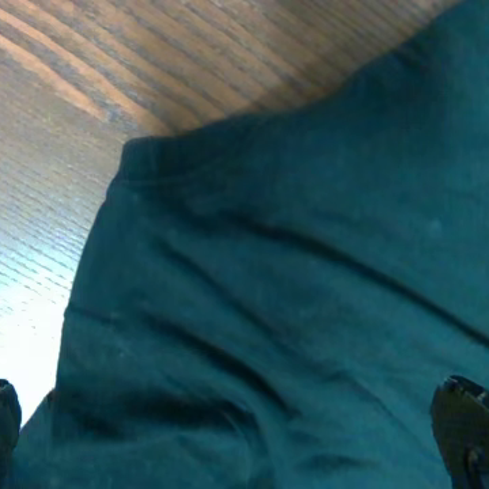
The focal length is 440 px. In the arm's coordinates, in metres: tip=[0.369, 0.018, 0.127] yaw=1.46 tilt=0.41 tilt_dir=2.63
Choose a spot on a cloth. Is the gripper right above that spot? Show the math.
Cloth: at (374, 272)
Going straight down, the gripper lands at: (182, 289)
Offset right in the picture ~ 0.105 m
Offset up in the picture ~ 0.008 m
Picture right, in the arm's axes = (cos(yaw), sin(yaw)) = (cos(1.46), sin(1.46)) = (0.111, 0.994)
Picture up, in the arm's axes = (-sin(yaw), cos(yaw)) = (-0.994, 0.111)
Move = offset right * picture right + offset up * picture up = 0.105 * (0.111, 0.994) + 0.008 * (-0.994, 0.111) = (0.004, 0.105) m
Goal = tip + move = (0.369, 0.018) + (0.004, 0.105) = (0.373, 0.123) m
Distance to move = sqrt(0.004**2 + 0.105**2) = 0.105 m
Lined up (within 0.02 m)? 0.105 >= 0.02, so no
